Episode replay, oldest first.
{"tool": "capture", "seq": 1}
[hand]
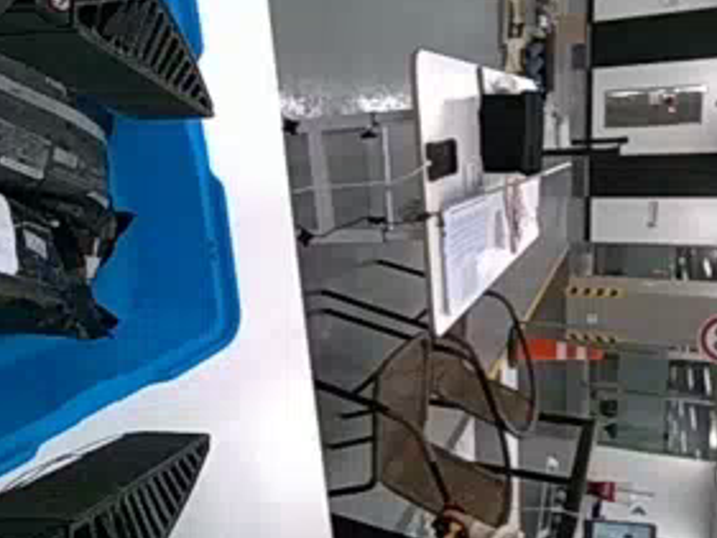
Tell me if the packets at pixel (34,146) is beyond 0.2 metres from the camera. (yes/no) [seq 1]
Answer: yes
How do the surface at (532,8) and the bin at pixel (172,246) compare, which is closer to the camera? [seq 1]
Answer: bin at pixel (172,246)
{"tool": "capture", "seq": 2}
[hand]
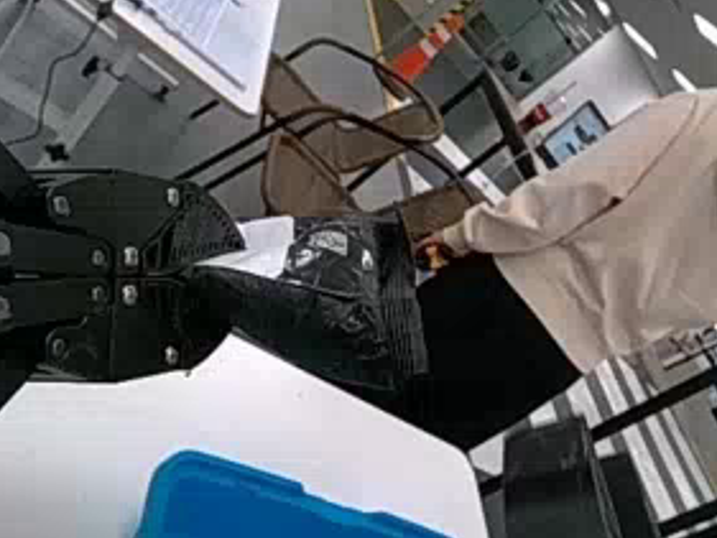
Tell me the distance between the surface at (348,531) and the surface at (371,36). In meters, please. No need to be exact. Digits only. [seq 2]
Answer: 5.8
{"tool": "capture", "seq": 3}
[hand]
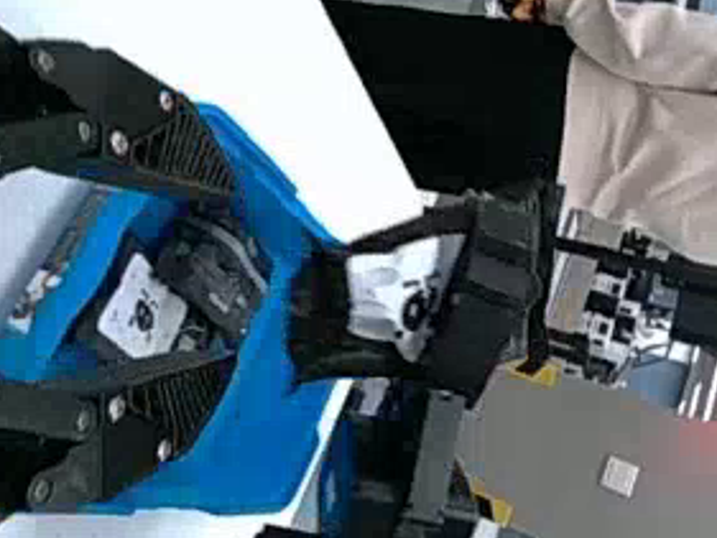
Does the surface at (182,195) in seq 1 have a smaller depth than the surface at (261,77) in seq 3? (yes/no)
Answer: yes
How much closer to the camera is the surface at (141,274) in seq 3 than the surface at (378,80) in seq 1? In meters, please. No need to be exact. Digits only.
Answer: 2.2
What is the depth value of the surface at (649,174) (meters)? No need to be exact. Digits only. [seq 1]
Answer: 7.5
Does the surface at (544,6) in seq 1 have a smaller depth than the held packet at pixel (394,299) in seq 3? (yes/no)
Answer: no
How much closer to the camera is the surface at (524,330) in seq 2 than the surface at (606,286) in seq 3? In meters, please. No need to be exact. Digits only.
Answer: 6.9
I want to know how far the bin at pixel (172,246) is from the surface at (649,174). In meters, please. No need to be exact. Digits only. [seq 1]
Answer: 8.4
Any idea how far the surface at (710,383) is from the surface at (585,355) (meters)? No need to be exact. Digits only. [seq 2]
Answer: 0.9
